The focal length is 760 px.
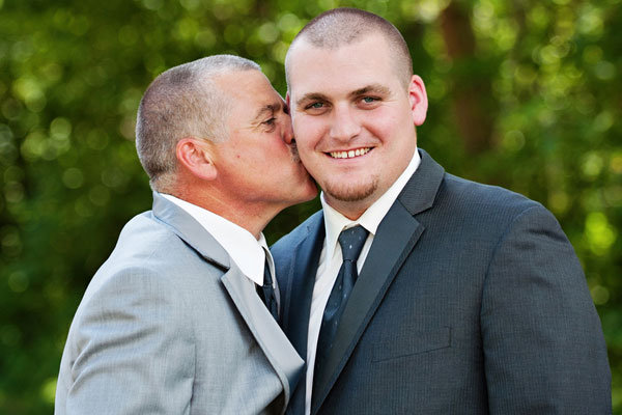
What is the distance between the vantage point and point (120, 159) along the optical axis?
7605 mm

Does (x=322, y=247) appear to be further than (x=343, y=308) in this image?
Yes

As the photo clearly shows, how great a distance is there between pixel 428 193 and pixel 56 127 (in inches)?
265

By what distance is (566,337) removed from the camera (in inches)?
82.1

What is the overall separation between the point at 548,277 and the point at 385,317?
1.65 feet

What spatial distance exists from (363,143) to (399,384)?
0.82 metres

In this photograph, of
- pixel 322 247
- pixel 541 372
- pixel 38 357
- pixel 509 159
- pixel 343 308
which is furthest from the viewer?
pixel 38 357

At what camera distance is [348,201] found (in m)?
2.61

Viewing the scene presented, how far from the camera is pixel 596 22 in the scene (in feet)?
18.4

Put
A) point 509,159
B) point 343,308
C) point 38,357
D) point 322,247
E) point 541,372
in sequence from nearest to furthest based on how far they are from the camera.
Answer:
1. point 541,372
2. point 343,308
3. point 322,247
4. point 509,159
5. point 38,357

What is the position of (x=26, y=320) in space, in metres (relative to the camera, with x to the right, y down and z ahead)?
(-3.46, 1.37, 9.27)

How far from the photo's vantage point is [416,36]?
24.5 feet

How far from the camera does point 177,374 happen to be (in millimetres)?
2186

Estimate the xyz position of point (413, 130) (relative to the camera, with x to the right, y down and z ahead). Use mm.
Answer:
(363, -274, 2709)

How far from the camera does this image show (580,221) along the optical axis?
650 centimetres

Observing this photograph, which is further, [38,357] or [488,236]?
[38,357]

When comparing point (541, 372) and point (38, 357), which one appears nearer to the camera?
point (541, 372)

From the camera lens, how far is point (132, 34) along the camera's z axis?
7.41 m

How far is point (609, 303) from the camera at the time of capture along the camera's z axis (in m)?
6.68

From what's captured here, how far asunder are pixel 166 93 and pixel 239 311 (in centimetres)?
88

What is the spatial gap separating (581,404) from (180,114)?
5.40 feet

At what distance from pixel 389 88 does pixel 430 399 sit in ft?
3.38

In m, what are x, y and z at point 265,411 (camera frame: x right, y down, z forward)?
(-0.14, 0.64, 2.38)
